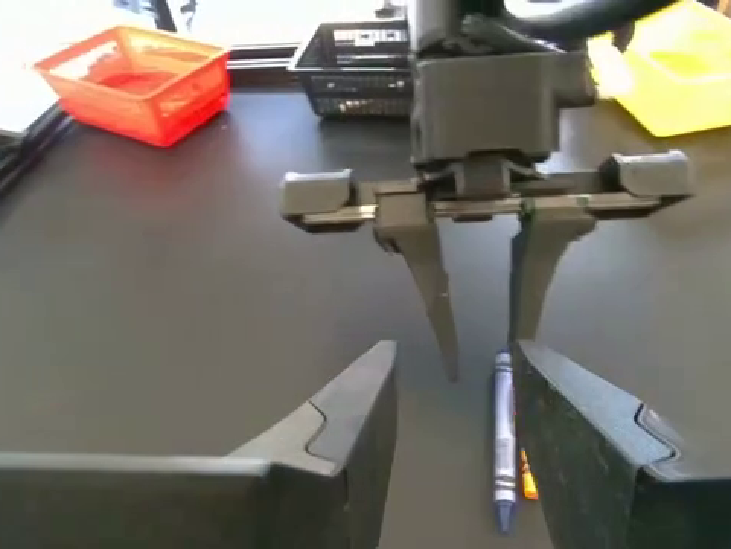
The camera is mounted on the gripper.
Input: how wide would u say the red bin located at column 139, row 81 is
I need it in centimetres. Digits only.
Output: 17.8
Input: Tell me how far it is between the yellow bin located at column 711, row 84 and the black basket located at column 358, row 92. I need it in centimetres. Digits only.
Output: 28.2
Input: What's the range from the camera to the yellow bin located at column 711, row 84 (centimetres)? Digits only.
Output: 37.0
